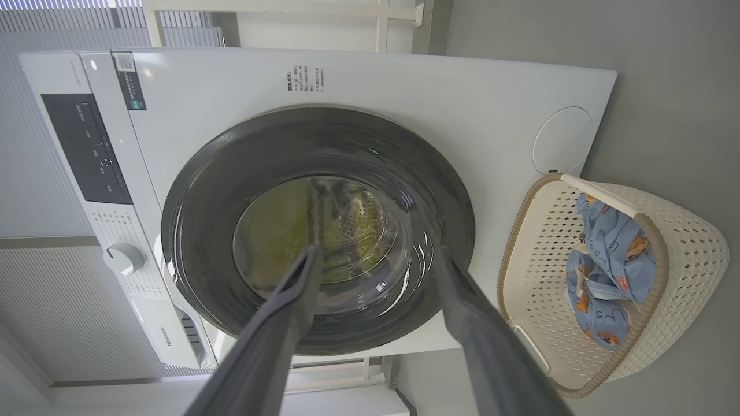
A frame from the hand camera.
(1) How far is point (601, 327) from where the picture was taken? In millimetres, please. Return JSON.
Solution: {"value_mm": 365}
(2) Depth to the dial at (122, 258), please. In millimetres, please. Return JSON.
Solution: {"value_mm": 438}
(3) Which is farther from the spot the photo was taken from, point (102, 74) or point (106, 346)? Return JSON.
Solution: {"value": "point (106, 346)"}
(4) Straight-line distance, the dial at (122, 258) to point (263, 43)? In millimetres, please. Return JSON.
Solution: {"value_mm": 1136}
(5) Of point (185, 61) and point (504, 107), which lies nearer to the camera? Return JSON.
Solution: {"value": "point (185, 61)"}
(6) From the camera's viewpoint, is point (128, 100) closer in than point (263, 43)? Return JSON.
Solution: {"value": true}
(7) Give me the direct distance from point (185, 61) to point (504, 107). In millimetres, please. Return JSON.
Solution: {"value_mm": 421}
(8) So how far is point (106, 346) from point (128, 100)? In millimetres, please. Return JSON.
Solution: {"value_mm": 2520}
